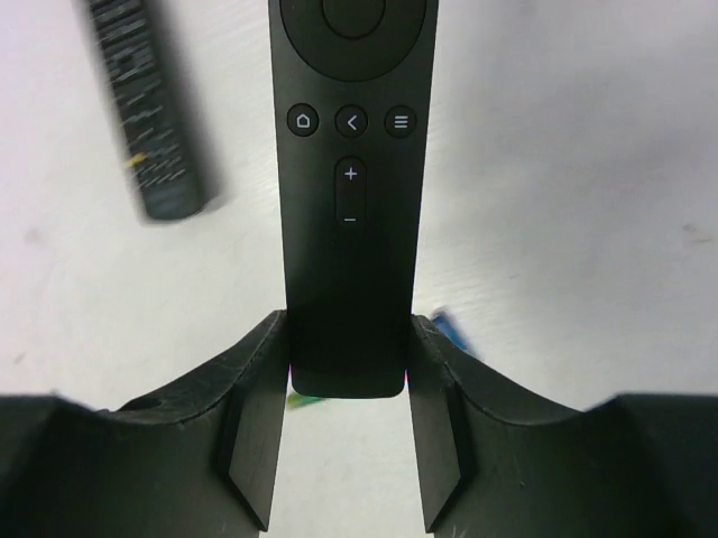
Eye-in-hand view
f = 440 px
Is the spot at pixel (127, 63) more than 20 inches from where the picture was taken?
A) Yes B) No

B) No

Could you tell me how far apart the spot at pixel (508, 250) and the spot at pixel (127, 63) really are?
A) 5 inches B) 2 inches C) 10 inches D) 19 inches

C) 10 inches

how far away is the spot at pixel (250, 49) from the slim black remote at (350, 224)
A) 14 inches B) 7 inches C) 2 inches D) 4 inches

B) 7 inches

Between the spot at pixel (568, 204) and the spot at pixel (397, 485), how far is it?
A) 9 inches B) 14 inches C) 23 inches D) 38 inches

A) 9 inches

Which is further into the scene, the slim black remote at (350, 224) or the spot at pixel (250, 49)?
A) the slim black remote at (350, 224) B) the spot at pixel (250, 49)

B) the spot at pixel (250, 49)

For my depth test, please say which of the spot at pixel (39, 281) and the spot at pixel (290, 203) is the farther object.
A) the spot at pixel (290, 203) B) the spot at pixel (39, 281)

B) the spot at pixel (39, 281)

